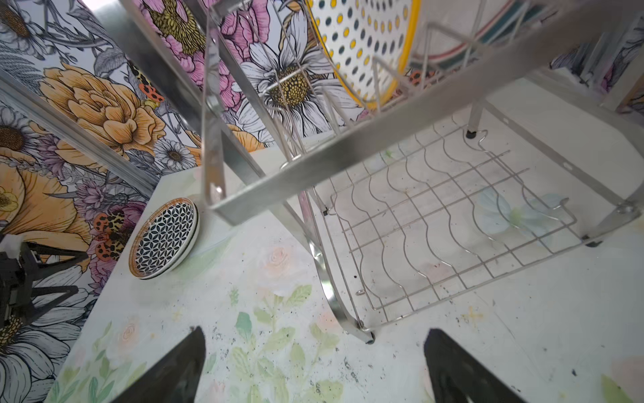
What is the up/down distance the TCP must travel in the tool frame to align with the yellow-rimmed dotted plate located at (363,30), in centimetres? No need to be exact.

up by 13 centimeters

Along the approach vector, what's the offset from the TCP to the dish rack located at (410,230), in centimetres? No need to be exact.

around 27 centimeters

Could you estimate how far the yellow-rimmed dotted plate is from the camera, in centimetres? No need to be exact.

around 18 centimeters

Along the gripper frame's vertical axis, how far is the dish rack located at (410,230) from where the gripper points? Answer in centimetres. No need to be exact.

down by 11 centimeters

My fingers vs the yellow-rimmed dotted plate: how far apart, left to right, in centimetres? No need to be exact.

right by 4 centimeters

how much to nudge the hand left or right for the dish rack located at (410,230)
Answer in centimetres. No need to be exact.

right by 16 centimeters

